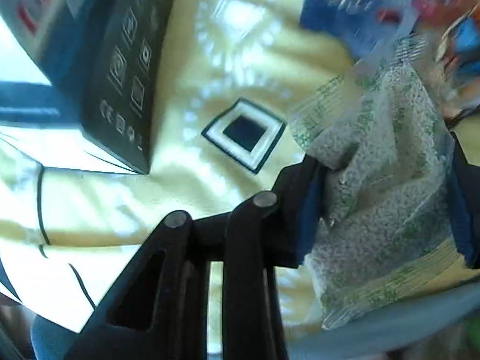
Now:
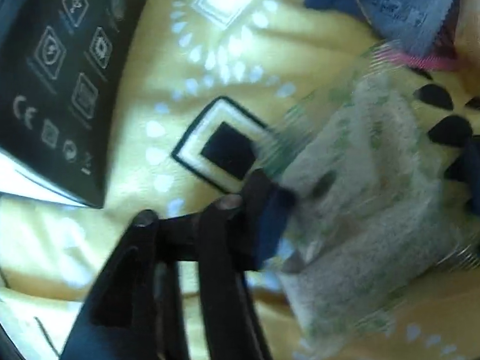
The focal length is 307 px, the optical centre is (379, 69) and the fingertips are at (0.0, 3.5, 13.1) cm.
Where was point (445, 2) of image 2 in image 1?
[400, 40]
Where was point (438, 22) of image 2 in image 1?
[395, 52]
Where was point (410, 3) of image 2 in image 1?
[376, 37]
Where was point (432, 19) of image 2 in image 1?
[390, 51]
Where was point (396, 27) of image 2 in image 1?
[364, 54]
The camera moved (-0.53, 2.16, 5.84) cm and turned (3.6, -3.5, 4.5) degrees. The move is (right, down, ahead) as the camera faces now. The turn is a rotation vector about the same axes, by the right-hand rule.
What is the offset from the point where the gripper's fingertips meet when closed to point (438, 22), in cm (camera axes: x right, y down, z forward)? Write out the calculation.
Match in image 1: (395, 52)
Lens distortion: small
Without the rotation = (395, 52) rotated by (-3.6, 3.5, -4.5) degrees = (413, 69)
Shift in y = 69 − 22 = 47 px
Pixels from centre = 69 − 69 = 0 px
Depth = (focal length × move down − pixels from centre × move ahead) ÷ shift = (307 × 2.16 − 0 × 5.84) ÷ 47 = (663.12 − 0) ÷ 47 = 663.12 ÷ 47 = 14.1 cm
Right of the camera = (x − centre x) × depth ÷ focal length = (438 − 379) × 14.1 ÷ 307 = 2.7 cm
Down from the camera = (y − centre y) × depth ÷ focal length = (22 − 69) × 14.1 ÷ 307 = -2.2 cm
Offset = (right, down, depth) − fingertips = (2.7, -2.2, 14.1) − (0.0, 3.5, 13.1) = (2.7, -5.7, 1.0) cm
Between the fingers? no
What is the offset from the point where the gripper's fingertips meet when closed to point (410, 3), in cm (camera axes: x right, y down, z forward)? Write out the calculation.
Match in image 1: (376, 37)
Lens distortion: small
Without the rotation = (376, 37) rotated by (-3.6, 3.5, -4.5) degrees = (393, 56)
Shift in y = 56 − 3 = 53 px
Pixels from centre = 56 − 69 = -13 px
Depth = (focal length × move down − pixels from centre × move ahead) ÷ shift = (307 × 2.16 − (-13) × 5.84) ÷ 53 = (663.12 − (-75.92)) ÷ 53 = 739.04 ÷ 53 = 13.9 cm
Right of the camera = (x − centre x) × depth ÷ focal length = (410 − 379) × 13.9 ÷ 307 = 1.4 cm
Down from the camera = (y − centre y) × depth ÷ focal length = (3 − 69) × 13.9 ÷ 307 = -3.0 cm
Offset = (right, down, depth) − fingertips = (1.4, -3.0, 13.9) − (0.0, 3.5, 13.1) = (1.4, -6.5, 0.8) cm
Between the fingers? no
